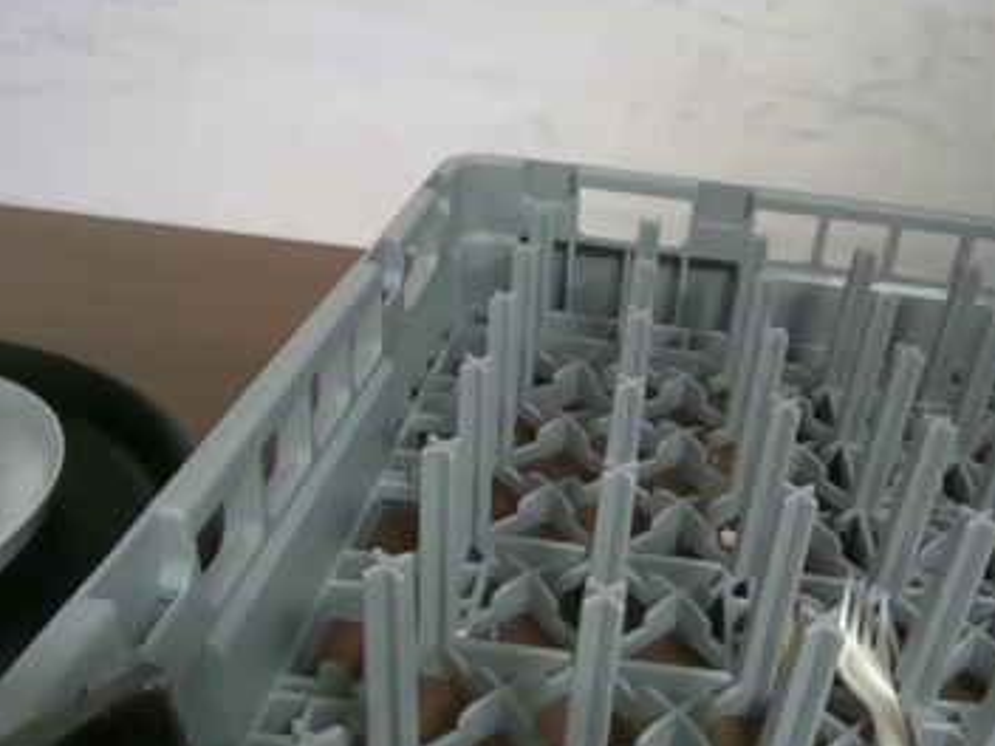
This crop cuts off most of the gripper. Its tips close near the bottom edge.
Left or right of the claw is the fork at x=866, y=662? My answer: right.
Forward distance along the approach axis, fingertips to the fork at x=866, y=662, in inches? Something like 6.6 inches.
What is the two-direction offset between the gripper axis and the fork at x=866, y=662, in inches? It's 3.1 inches to the right and 5.5 inches down.
